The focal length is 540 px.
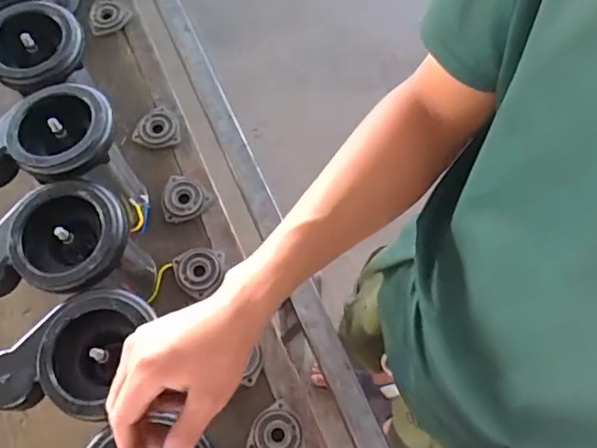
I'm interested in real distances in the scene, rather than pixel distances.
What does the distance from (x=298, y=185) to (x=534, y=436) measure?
1.827m

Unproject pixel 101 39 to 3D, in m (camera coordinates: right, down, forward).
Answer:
(-0.321, -0.301, 0.865)

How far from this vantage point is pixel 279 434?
638 millimetres

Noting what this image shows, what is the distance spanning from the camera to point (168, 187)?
2.502 feet

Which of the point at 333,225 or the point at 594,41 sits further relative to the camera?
the point at 333,225

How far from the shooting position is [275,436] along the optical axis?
0.637 m

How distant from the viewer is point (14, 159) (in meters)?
0.574

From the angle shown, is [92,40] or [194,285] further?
[92,40]

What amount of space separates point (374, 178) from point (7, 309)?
53.5cm

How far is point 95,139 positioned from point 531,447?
0.497m

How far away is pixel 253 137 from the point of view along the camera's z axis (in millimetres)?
1921

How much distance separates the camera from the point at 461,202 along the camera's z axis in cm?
42.1

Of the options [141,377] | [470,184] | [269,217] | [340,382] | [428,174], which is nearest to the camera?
[141,377]

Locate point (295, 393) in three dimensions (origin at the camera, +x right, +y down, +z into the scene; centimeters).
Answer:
(-0.5, 20.5, 65.4)

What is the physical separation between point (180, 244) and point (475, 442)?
16.94 inches

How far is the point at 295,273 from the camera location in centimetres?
42.8

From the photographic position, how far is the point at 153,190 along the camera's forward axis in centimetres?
77.0

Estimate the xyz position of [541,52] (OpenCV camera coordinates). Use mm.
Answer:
(136, -96, 311)

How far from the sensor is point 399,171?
459 mm

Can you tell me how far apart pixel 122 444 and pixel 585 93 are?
1.208 ft

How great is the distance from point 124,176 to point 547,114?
526 millimetres

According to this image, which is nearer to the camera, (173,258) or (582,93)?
(582,93)

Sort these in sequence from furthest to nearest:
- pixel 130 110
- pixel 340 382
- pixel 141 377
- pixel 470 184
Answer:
pixel 130 110, pixel 340 382, pixel 470 184, pixel 141 377
